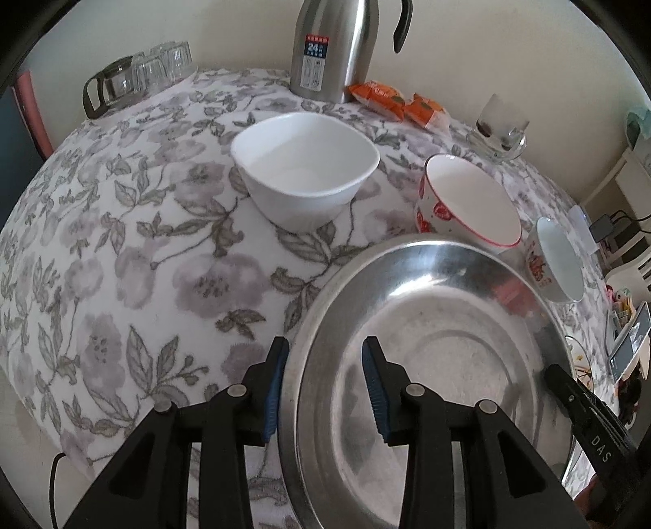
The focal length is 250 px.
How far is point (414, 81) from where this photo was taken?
368mm

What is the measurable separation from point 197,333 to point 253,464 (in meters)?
0.10

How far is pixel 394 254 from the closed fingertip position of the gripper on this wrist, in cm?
6.8

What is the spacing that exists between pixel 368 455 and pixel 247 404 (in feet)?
0.31

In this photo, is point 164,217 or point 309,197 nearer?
point 309,197

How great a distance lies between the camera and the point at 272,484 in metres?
0.13

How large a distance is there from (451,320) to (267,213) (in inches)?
6.66

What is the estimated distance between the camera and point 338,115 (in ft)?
1.02

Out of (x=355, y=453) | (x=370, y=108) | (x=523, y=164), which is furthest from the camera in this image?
(x=523, y=164)

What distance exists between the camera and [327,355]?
135 millimetres

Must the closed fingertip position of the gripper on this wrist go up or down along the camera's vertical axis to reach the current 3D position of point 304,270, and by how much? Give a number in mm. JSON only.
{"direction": "up", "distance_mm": 42}

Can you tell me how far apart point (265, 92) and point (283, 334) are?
394mm

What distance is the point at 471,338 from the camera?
0.548 ft

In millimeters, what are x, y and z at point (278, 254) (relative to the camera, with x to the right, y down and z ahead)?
(-37, -21, 202)

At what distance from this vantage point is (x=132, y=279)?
0.17 meters

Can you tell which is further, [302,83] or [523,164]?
[523,164]

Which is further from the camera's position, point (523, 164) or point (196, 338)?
point (523, 164)

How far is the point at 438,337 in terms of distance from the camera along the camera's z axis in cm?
16.3

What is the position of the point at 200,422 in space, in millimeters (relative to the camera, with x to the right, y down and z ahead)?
(-41, 47, 66)

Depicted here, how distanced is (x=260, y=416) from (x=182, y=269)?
0.520 feet

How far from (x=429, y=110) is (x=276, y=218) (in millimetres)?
314

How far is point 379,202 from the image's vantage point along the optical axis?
0.24 metres

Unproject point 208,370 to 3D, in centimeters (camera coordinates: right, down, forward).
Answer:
(-8.2, 6.4, 15.6)

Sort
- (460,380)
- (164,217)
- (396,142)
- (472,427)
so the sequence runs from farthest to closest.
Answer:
1. (396,142)
2. (164,217)
3. (460,380)
4. (472,427)

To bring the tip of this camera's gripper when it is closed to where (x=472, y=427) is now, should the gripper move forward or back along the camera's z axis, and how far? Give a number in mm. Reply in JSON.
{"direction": "back", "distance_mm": 68}

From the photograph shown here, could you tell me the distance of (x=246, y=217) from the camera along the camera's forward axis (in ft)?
0.70

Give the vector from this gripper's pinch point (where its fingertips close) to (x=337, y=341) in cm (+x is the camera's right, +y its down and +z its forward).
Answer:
(0.8, 0.1, 1.1)
